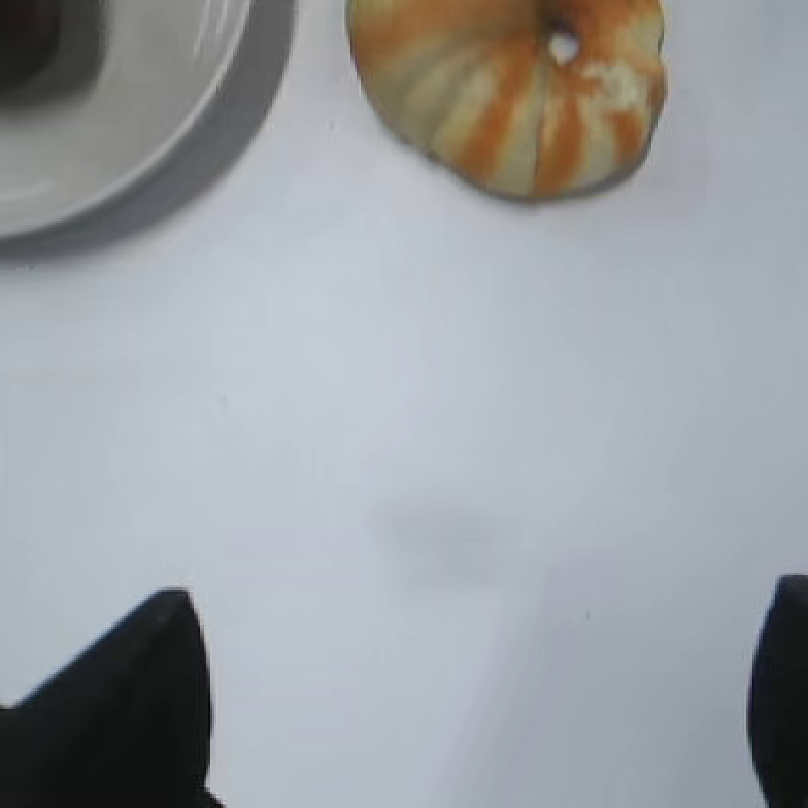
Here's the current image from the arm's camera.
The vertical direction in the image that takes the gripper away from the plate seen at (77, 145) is down.
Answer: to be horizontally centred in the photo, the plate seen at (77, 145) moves right.
